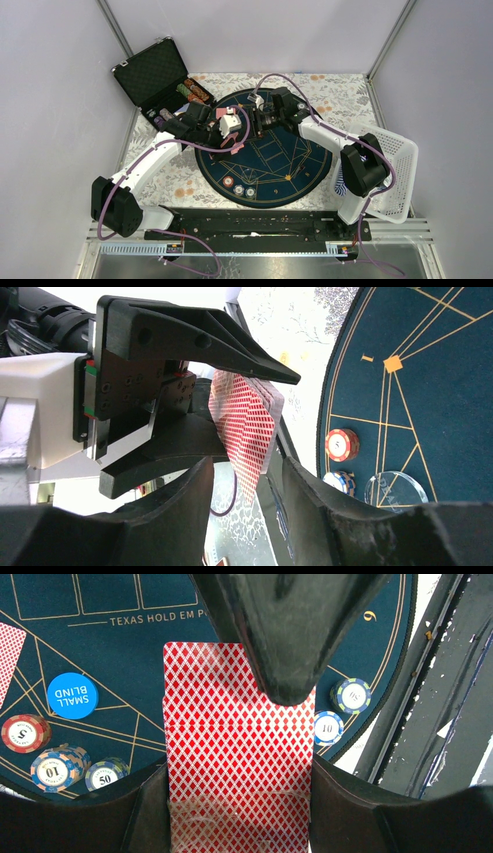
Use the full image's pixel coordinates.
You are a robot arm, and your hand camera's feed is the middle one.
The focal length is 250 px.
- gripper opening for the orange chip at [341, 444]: 4 centimetres
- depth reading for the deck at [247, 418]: 16 centimetres
